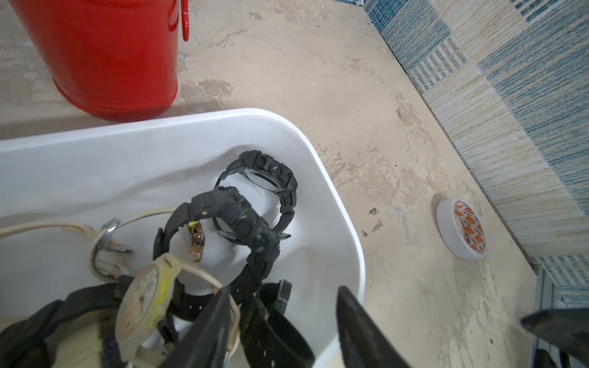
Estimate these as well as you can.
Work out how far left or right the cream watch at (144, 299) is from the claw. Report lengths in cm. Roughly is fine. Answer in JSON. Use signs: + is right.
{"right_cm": -6}
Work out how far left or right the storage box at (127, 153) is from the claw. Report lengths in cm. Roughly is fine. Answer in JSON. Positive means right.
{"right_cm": -10}
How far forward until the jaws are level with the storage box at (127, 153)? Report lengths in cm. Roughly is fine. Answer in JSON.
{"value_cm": 6}
